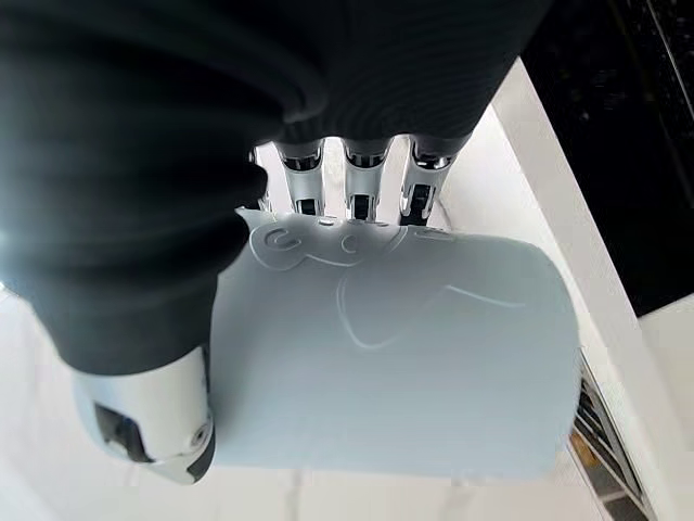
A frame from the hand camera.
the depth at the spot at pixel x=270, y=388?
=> Approx. 106 millimeters
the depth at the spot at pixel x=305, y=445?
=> Approx. 107 millimeters
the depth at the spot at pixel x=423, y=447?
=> Approx. 111 millimeters
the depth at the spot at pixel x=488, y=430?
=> Approx. 112 millimeters
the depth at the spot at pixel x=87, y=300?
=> Approx. 58 millimeters
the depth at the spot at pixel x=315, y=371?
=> Approx. 106 millimeters
